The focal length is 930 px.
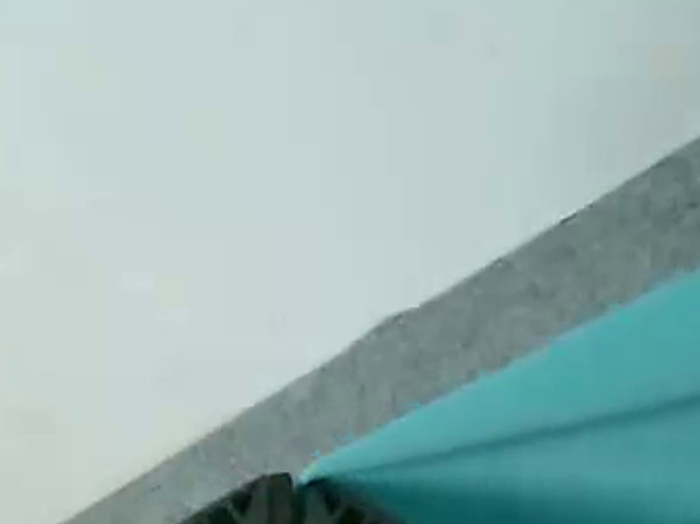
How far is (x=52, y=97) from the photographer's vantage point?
1.638 ft

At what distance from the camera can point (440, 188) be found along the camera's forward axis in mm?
581

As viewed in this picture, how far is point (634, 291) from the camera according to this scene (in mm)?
520

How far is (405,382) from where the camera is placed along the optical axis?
1.912 feet

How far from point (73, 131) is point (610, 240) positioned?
12.30 inches

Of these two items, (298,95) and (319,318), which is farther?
(319,318)

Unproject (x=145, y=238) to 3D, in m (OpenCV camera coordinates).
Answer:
(-0.124, -0.014, 0.566)

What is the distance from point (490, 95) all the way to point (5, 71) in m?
0.26

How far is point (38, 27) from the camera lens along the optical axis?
47.5 centimetres

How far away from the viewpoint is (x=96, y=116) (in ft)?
1.67

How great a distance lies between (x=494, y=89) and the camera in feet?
1.79

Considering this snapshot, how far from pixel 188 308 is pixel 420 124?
19.1cm

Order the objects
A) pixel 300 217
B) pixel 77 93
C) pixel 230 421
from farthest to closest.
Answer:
pixel 230 421
pixel 300 217
pixel 77 93

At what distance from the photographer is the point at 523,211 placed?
59.8 cm

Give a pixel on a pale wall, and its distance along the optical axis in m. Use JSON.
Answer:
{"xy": [209, 93], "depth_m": 0.514}

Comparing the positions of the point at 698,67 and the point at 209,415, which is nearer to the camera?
the point at 698,67

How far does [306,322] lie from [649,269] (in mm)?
227

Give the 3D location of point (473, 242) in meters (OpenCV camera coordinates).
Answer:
(0.081, -0.013, 0.608)
